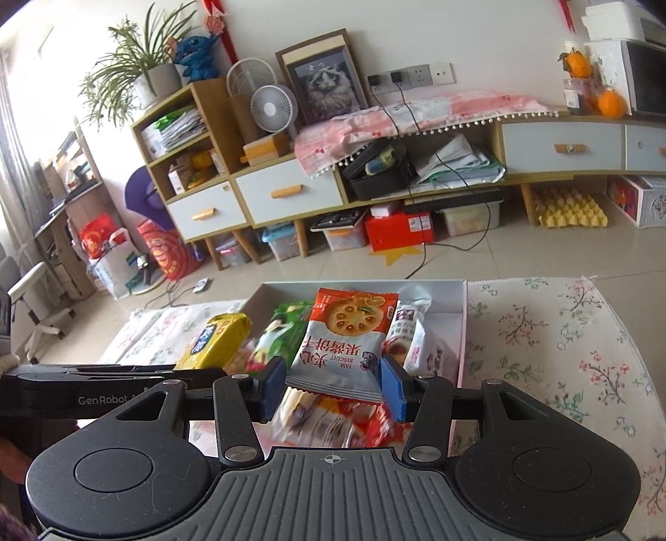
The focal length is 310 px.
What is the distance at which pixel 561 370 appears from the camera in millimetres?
208

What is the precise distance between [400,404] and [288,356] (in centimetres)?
20.3

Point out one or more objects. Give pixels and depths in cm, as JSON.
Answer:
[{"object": "jam biscuit packet", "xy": [344, 337], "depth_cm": 14.1}]

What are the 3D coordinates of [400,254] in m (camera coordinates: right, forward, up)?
(0.226, 1.031, 0.054)

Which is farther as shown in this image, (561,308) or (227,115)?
(227,115)

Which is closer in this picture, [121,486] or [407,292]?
[121,486]

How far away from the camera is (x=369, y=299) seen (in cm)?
15.6

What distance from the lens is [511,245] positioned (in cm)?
87.4

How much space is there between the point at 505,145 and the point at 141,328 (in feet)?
3.335

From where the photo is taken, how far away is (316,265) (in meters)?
1.155

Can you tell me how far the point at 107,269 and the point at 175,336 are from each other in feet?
4.858

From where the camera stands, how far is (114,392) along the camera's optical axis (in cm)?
11.1

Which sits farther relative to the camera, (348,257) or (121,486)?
(348,257)

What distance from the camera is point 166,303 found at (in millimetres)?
1295

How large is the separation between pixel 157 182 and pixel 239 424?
53.46 inches

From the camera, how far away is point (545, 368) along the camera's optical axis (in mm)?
217

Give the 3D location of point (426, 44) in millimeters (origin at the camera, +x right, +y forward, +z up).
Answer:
(332, 879, 819)

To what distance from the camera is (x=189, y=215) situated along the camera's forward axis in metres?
1.199
